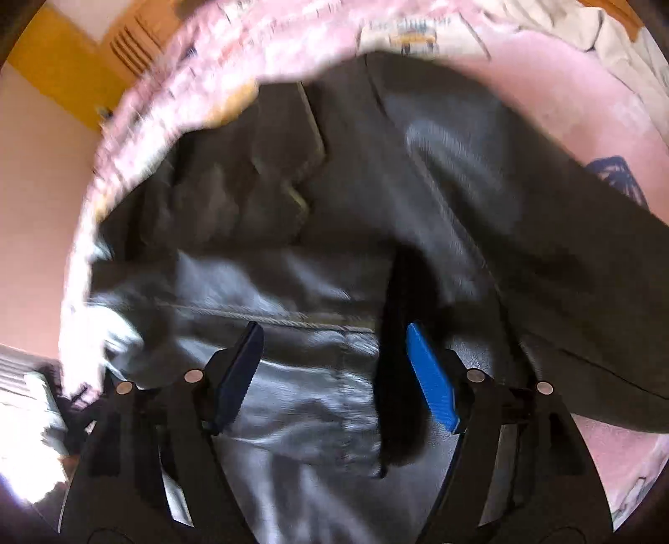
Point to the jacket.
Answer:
(293,377)

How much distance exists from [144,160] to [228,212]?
0.467 metres

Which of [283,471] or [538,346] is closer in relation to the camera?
[538,346]

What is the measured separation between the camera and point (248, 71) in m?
0.406

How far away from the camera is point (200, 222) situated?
0.862 feet

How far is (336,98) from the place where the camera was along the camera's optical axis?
0.223 meters

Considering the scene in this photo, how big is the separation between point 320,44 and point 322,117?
0.872 feet

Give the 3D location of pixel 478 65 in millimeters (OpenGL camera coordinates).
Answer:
(182, 246, -221)

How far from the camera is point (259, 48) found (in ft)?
1.446

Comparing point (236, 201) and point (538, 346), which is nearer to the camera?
point (538, 346)

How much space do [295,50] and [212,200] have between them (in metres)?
0.353

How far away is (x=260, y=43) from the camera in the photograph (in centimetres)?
45.6

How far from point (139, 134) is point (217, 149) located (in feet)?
2.005

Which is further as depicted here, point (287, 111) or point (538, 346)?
point (287, 111)

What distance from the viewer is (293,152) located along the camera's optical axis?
23.8 cm

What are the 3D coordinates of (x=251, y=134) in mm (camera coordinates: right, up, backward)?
(-105, 153, -281)

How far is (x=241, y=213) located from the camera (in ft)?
0.796

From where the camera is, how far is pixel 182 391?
65 mm
